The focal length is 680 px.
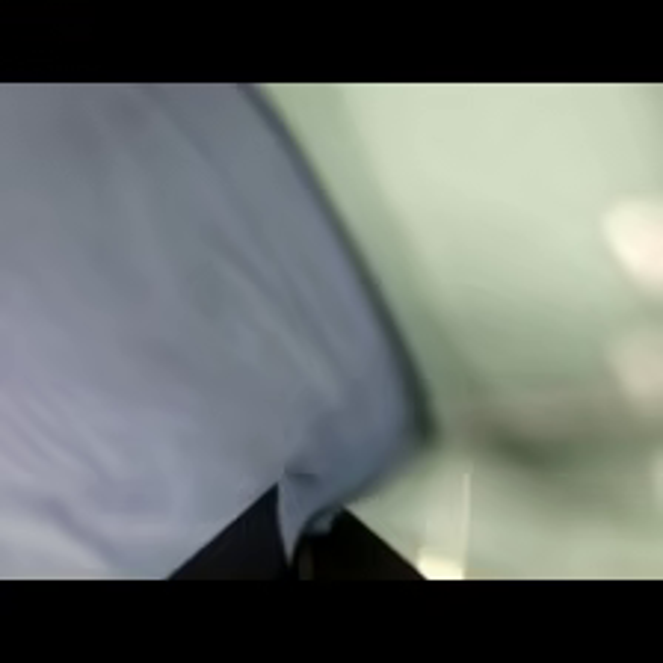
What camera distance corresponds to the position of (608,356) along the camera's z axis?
125 mm

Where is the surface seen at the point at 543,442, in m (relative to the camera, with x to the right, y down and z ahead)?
(0.055, 0.016, 0.146)

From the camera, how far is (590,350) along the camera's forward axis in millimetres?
126

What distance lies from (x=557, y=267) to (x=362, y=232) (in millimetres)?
38

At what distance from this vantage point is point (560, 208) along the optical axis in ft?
0.370

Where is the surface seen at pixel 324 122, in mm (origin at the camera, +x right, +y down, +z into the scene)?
(7, -45, 124)

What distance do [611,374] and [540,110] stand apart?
0.168 ft

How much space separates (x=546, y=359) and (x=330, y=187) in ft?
0.177

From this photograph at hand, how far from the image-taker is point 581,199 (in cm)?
11.0

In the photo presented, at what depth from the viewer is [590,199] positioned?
11.0 cm

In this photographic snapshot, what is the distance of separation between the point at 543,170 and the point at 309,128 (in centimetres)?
4.2

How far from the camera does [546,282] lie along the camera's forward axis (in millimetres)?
122

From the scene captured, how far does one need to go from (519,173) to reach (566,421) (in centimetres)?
5.4

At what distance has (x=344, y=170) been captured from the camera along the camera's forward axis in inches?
5.05

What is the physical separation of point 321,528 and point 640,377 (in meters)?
0.075

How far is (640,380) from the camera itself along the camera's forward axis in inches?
4.91

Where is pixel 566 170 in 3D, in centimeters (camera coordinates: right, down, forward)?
(4.5, -3.2, 10.9)

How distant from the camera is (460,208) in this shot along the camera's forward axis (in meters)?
0.121
